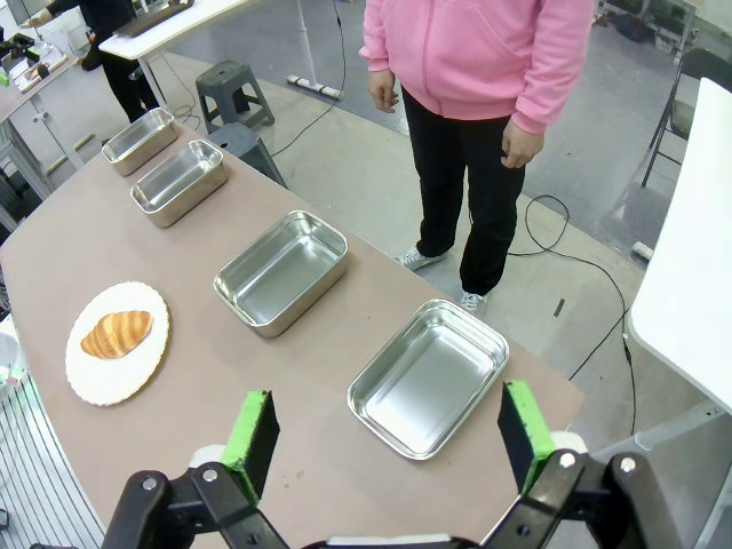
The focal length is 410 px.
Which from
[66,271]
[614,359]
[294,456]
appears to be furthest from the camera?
[614,359]

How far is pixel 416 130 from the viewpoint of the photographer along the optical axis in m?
1.114

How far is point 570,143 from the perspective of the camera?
200.9cm

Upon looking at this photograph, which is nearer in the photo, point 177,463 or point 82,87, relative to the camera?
point 177,463

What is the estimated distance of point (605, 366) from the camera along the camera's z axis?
1356 mm

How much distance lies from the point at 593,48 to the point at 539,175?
1808 mm

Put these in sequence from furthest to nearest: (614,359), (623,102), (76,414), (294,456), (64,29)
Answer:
1. (64,29)
2. (623,102)
3. (614,359)
4. (76,414)
5. (294,456)

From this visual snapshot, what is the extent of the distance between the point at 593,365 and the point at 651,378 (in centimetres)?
26.4

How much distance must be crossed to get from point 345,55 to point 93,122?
2211 millimetres

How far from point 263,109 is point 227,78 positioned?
0.386 m

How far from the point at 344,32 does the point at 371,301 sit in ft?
10.592

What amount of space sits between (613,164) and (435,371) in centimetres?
200.1

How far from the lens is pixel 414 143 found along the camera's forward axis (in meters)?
1.185

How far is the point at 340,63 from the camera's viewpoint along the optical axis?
8.952ft

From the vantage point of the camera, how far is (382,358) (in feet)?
1.621

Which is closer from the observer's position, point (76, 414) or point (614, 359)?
point (76, 414)

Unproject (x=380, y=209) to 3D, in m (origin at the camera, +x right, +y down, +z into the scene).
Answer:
(0.064, -0.340, 1.909)

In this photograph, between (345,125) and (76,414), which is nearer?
(76,414)

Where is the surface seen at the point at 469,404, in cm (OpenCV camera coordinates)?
(12.0, 14.2, 45.9)

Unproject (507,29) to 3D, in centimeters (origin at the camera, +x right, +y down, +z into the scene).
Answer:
(24.5, -44.1, 59.5)

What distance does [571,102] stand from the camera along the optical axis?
221.3cm

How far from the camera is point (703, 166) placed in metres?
0.697

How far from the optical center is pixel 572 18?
1.711ft
